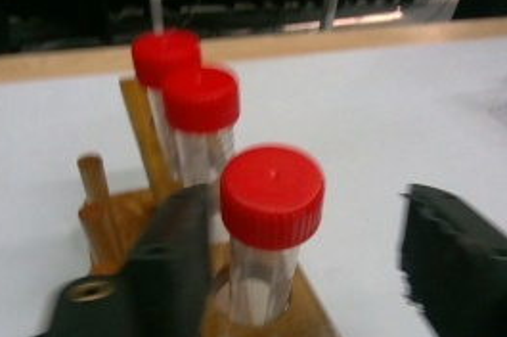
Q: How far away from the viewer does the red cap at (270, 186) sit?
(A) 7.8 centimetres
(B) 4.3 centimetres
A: (A) 7.8 centimetres
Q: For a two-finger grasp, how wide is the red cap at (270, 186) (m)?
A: 0.019 metres
